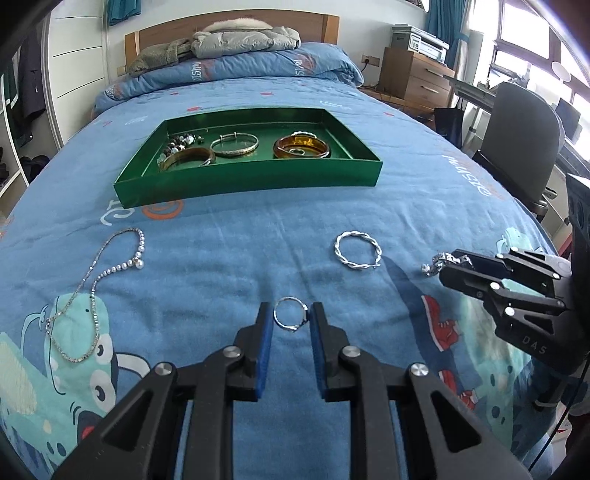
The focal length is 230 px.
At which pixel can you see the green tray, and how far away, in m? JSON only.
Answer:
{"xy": [247, 185], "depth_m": 0.220}

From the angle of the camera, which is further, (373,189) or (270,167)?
(373,189)

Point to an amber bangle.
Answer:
(301,147)

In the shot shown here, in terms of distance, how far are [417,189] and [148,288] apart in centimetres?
31.9

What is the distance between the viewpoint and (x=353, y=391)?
0.065 m

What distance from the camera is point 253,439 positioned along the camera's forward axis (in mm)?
96

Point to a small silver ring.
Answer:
[290,319]

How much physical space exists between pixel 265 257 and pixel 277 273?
0.055 feet

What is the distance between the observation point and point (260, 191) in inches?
8.88

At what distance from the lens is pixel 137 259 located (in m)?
0.161

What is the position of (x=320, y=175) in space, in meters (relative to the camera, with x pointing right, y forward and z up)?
(0.030, 0.229, 0.077)

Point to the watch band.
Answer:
[435,264]

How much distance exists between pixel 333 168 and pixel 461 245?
0.168 metres

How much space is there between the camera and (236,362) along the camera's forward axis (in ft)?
0.241

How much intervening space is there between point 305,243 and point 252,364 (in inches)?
4.86

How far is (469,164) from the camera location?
0.394 metres

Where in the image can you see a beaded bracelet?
[181, 142]

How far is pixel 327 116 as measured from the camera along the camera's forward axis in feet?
1.152

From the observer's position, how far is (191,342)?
0.430 feet

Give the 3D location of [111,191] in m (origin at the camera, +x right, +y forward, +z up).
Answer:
(-0.240, 0.222, 0.076)

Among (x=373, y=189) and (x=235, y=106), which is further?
(x=235, y=106)

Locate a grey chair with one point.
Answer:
(520, 140)

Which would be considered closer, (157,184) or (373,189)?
(157,184)
